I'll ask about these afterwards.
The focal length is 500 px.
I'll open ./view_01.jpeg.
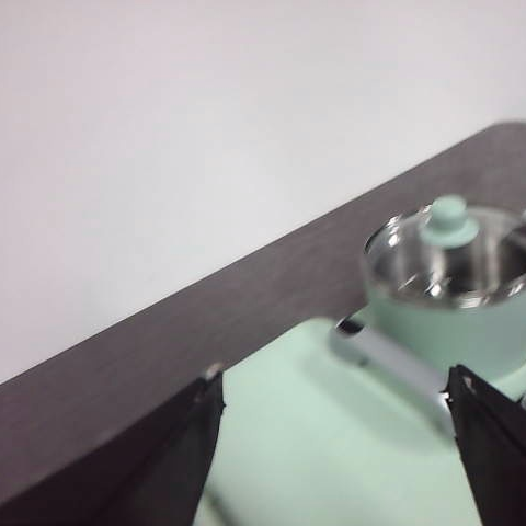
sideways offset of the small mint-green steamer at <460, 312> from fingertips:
Right 9.4 cm
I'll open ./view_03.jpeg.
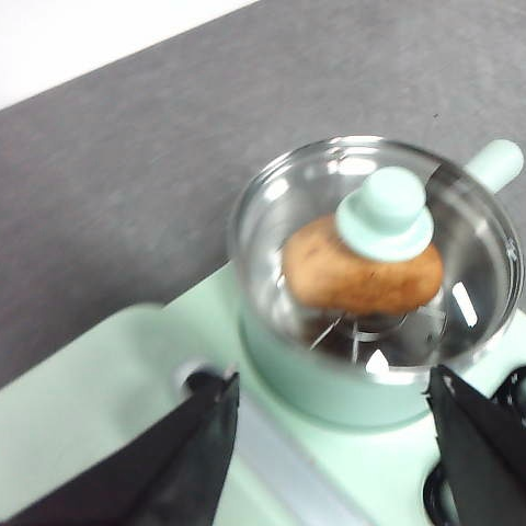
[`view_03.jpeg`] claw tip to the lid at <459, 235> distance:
20.3 cm
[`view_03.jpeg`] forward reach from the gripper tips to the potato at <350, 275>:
14.5 cm
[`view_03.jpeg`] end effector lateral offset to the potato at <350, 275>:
Right 0.7 cm
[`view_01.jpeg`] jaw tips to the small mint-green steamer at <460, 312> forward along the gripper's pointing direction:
23.8 cm
